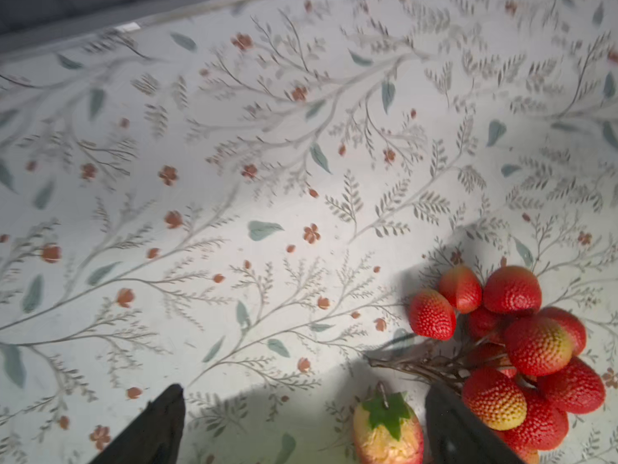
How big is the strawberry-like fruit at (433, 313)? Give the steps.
Physical size ≈ 3.5 cm
Opposite edges: (428, 336), (438, 292)
Apparent size = √((438 − 428)² + (336 − 292)²) = 45 px
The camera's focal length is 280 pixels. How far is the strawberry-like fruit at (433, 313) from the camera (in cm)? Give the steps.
Depth = focal length × physical size ÷ apparent size = 280 × 3.5 ÷ 45 = 21.8 cm
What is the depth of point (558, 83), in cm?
30.6
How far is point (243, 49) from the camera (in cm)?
28.3
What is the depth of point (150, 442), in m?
0.074
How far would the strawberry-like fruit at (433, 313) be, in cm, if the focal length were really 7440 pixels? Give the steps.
Depth = focal length × physical size ÷ apparent size = 7440 × 3.5 ÷ 45 = 578.7 cm
